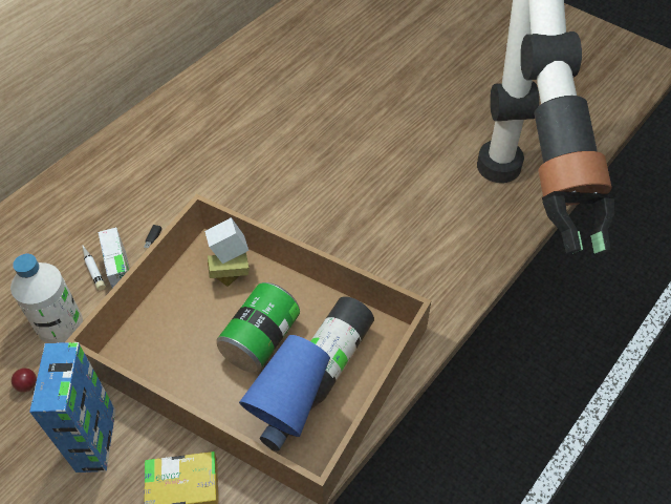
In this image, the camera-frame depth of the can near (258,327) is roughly 105.4 cm.
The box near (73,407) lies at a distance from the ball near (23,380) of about 20.8 cm.
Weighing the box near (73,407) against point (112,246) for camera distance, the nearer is the box near (73,407).
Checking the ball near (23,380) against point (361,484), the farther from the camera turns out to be point (361,484).
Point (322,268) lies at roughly 114.8 cm from the camera.
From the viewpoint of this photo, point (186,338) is 112.7 cm away.
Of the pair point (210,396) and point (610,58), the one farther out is point (610,58).
